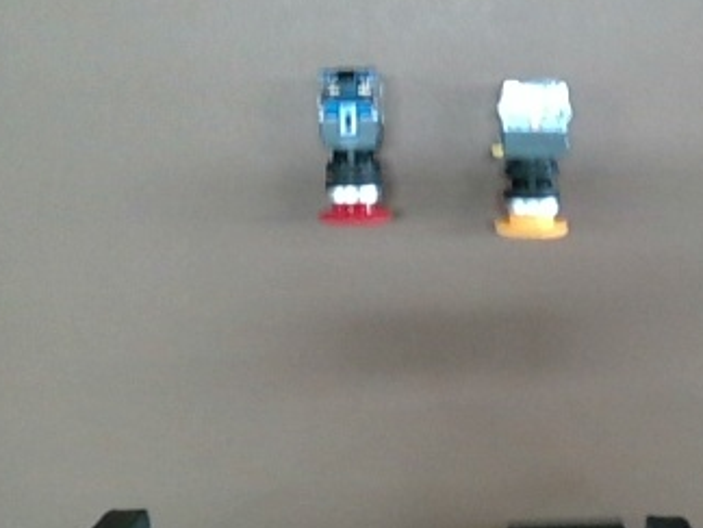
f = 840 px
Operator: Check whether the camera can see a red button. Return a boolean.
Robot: True
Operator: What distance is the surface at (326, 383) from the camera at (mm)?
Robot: That's 493 mm.
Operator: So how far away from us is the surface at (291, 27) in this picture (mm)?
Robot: Looks like 448 mm.
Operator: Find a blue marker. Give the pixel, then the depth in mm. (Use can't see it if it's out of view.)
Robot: can't see it
